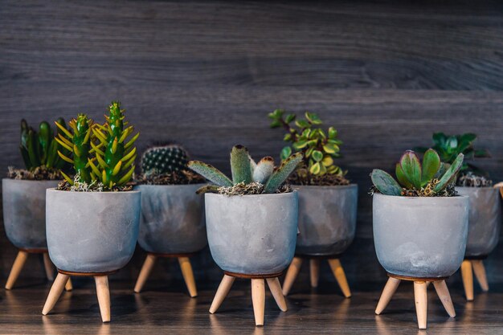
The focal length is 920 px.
I need the width of the gray concrete pot at pixel (92,229). In mm, please. ~91mm
How wide does the small potted plant at pixel (93,206) measure, in mm? ~91mm
how long the small potted plant at pixel (93,206) is, in mm? ~217mm
